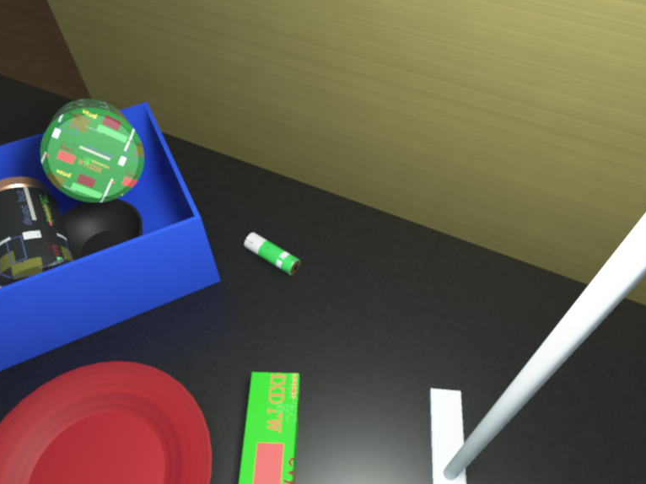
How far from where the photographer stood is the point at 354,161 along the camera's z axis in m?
0.927

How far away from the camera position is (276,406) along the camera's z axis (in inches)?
19.41

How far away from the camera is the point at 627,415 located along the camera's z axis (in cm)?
52.2

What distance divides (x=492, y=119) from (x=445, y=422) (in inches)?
17.11

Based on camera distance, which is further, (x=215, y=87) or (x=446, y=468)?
(x=215, y=87)

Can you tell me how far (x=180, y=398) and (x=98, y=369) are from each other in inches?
3.70

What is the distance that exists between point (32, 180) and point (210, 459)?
13.95 inches

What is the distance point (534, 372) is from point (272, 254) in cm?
38.7

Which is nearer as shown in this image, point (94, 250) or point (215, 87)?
point (94, 250)

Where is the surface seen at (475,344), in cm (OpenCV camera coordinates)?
(16.7, 11.2, 56.7)

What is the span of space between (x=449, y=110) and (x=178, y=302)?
0.465 meters

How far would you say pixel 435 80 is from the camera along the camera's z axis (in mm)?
728

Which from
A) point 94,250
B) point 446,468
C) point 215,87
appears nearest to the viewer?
point 446,468

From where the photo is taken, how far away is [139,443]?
505mm

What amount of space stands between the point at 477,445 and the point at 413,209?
0.613 meters

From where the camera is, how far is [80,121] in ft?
1.538

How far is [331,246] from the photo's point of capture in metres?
0.645

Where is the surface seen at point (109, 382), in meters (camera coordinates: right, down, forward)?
(-0.217, 0.143, 0.530)

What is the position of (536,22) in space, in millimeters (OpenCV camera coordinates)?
(252, -259, 607)

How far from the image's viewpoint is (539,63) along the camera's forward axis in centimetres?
64.3

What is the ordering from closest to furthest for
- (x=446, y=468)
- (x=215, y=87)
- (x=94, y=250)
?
1. (x=446, y=468)
2. (x=94, y=250)
3. (x=215, y=87)

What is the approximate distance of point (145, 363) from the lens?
21.92 inches
